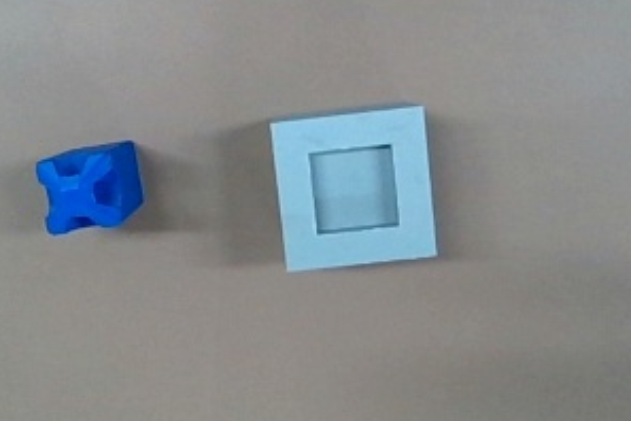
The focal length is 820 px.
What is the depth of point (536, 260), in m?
0.567
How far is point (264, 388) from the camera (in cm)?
58.0
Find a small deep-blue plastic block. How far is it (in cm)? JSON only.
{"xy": [94, 186], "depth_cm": 48.8}
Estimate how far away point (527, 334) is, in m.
0.573
